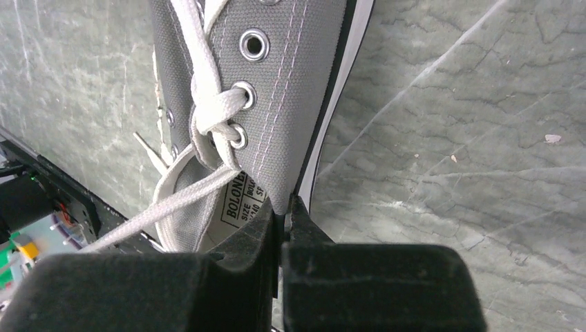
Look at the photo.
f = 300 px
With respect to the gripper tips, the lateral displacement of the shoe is 0.3 inches to the left.
